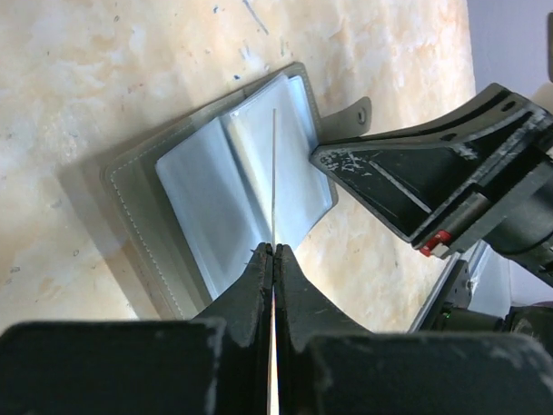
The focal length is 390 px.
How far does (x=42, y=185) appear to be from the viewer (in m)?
0.15

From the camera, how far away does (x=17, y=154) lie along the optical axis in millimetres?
142

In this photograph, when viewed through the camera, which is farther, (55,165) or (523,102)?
(523,102)

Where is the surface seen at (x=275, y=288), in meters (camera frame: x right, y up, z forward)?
(0.000, -0.021, 0.101)

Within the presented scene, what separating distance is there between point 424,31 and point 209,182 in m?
0.31

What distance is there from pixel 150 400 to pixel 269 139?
20.7 centimetres

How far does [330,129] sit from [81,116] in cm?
17.4

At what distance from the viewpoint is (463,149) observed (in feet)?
0.70

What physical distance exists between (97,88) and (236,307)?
122mm

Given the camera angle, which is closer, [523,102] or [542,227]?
[523,102]

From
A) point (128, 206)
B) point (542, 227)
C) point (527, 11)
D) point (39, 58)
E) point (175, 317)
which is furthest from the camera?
point (527, 11)

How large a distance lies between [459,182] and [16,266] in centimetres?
21.9

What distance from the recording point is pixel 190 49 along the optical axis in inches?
7.59

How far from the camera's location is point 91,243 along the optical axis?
164mm

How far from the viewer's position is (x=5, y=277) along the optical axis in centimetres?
14.2

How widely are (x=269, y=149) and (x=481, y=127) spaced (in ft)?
0.38

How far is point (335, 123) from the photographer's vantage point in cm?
28.8

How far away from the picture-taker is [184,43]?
19.0 centimetres

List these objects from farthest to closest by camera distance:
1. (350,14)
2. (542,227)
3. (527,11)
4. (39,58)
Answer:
(527,11) > (350,14) > (542,227) > (39,58)

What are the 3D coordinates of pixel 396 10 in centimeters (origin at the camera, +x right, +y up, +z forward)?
(10.6, 17.5, 34.5)

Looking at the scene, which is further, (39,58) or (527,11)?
(527,11)

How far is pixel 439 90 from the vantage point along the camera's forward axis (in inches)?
16.87

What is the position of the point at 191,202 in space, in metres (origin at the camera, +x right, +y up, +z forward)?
(-0.042, 0.003, 0.193)
